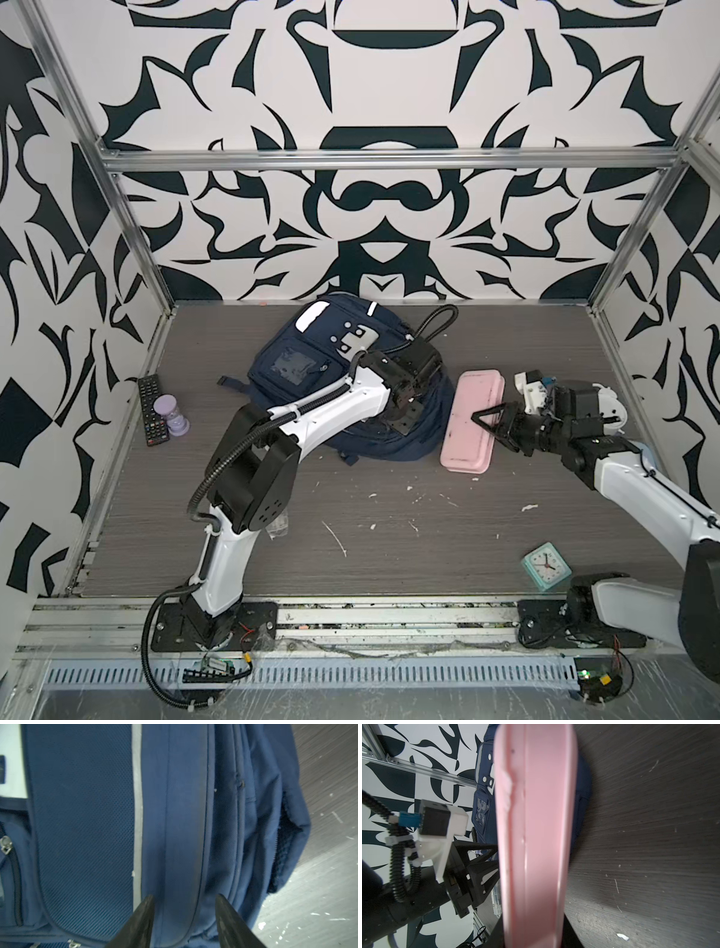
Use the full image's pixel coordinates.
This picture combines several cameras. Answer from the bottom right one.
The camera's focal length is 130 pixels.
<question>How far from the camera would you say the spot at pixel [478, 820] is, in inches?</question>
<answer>approximately 17.6 in</answer>
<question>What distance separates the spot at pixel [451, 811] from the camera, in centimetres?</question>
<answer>approximately 14.6 cm</answer>
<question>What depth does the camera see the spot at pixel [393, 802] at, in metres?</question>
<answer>approximately 0.596 m</answer>
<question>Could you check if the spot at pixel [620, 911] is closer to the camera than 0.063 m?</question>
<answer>no</answer>
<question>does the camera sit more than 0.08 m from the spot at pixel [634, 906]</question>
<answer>yes</answer>
